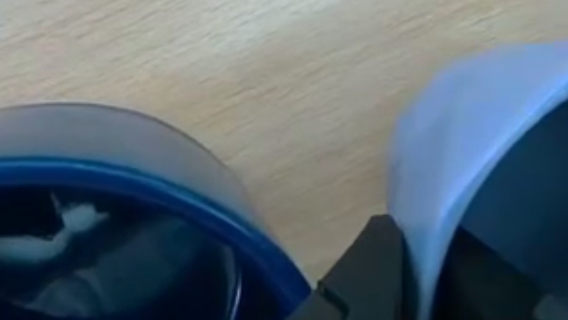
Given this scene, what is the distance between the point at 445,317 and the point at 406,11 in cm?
15.4

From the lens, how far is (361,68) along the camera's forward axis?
21.4 cm

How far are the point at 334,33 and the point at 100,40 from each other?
7.9 cm

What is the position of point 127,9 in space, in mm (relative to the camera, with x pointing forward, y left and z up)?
(194, 50, 49)

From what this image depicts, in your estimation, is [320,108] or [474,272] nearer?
[474,272]

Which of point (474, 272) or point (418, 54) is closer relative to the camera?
point (474, 272)

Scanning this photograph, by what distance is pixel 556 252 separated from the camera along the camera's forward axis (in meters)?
0.15

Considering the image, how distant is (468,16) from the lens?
8.52 inches

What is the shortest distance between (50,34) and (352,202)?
12.1cm

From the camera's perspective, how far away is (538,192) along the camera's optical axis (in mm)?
143

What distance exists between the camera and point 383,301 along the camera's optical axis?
0.234 feet

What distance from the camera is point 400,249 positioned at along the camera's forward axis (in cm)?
9.0

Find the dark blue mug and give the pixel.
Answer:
[34, 245]

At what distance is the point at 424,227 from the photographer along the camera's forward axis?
0.282 ft

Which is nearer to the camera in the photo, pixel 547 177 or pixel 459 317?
pixel 459 317

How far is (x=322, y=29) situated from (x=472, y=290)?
14.9 cm

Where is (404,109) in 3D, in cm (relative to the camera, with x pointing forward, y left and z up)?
(20.6, -4.4, 1.8)

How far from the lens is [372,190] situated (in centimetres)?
22.8
